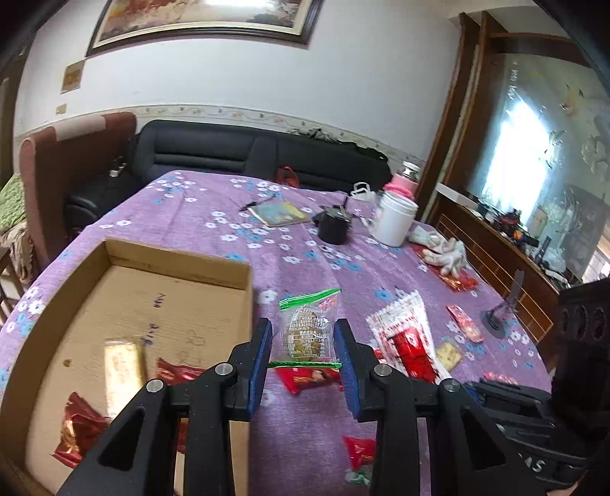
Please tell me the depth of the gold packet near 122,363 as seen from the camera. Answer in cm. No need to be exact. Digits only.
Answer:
14
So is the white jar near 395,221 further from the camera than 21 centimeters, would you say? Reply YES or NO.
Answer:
YES
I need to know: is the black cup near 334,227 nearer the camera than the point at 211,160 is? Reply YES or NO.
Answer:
YES
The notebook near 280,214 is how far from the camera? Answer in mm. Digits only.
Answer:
481
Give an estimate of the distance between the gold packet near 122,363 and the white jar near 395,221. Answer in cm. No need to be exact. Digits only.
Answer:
52
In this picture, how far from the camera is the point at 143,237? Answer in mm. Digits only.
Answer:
301
